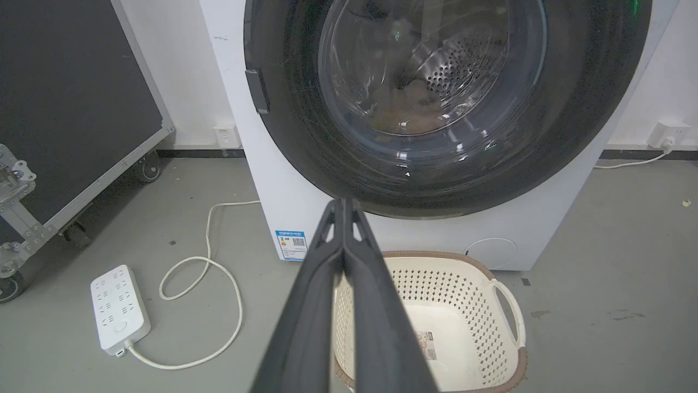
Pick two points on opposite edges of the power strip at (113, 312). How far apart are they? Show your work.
Actual size ≈ 11.0 cm
Edge pixels: (95, 319), (142, 303)
Apparent size = √((142 - 95)² + (319 - 303)²) = 50 px
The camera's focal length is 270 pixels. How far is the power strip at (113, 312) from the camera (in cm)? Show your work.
Depth = focal length · actual size / apparent size = 270 · 11.0 / 50 = 59.4 cm
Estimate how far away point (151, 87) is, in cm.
98.8
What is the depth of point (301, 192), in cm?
53.1
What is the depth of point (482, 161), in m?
0.41
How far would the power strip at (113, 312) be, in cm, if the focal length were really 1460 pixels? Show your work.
Depth = focal length · actual size / apparent size = 1460 · 11.0 / 50 = 321.2 cm
